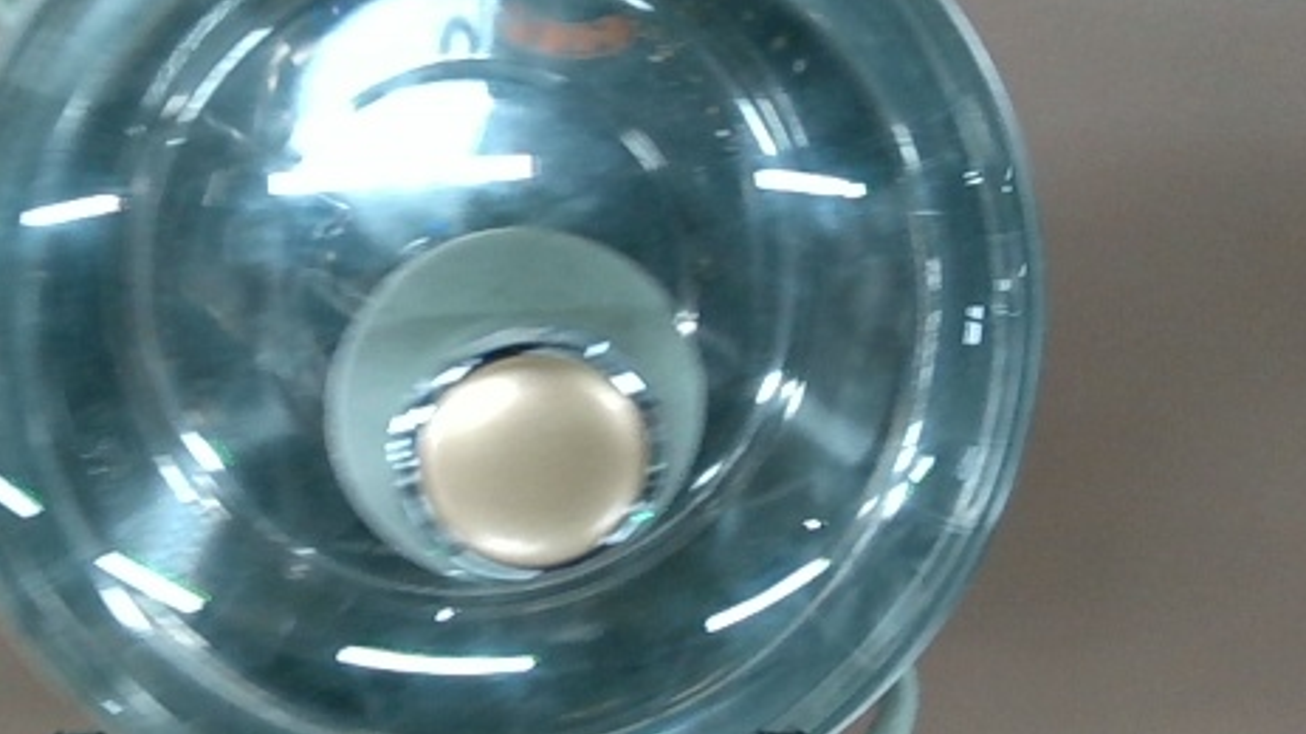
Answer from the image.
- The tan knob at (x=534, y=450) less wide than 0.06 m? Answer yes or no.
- yes
